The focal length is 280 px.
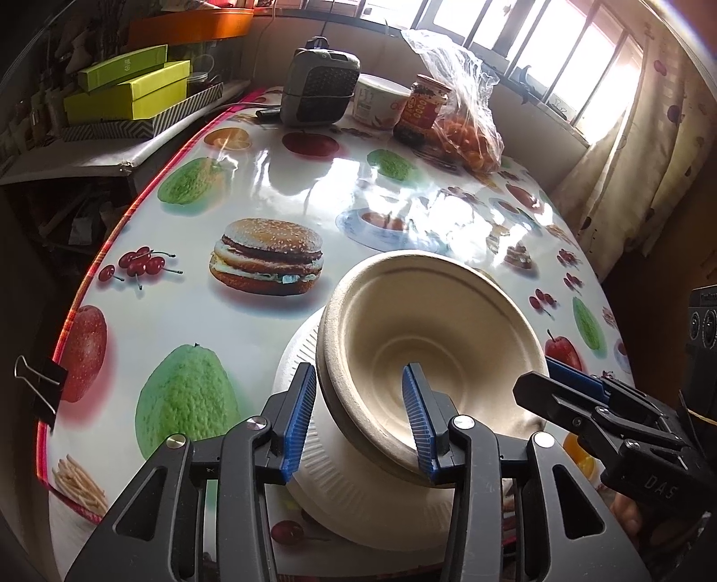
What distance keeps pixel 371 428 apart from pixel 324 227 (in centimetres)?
20.3

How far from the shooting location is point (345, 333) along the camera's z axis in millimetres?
127

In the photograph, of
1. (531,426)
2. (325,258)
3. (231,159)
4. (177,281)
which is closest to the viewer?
(531,426)

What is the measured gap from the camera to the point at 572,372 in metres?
0.13

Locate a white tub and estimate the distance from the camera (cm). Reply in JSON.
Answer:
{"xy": [381, 103], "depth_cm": 39.9}

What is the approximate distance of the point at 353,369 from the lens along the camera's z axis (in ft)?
0.47

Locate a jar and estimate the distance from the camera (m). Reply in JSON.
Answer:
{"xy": [423, 112], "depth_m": 0.378}

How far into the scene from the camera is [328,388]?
0.338 ft

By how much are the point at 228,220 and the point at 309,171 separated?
0.411 feet

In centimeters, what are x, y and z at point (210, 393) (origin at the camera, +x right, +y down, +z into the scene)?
(-9.2, 5.9, 15.0)

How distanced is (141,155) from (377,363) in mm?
422

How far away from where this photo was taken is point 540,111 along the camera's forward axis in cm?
51.6

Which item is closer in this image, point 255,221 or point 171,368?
point 171,368

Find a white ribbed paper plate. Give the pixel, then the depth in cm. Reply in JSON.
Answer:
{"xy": [313, 465], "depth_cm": 12.2}

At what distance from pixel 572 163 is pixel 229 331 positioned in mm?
1030

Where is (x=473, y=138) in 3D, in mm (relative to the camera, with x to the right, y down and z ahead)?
(222, -309, 423)

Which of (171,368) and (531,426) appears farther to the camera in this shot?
(171,368)

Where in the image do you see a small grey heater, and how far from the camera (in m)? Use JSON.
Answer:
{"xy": [320, 89], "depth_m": 0.310}

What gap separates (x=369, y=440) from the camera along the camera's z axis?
90mm

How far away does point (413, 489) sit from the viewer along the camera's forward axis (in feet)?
0.42

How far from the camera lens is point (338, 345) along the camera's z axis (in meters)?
0.11

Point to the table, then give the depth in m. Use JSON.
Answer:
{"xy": [188, 313], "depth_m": 0.173}
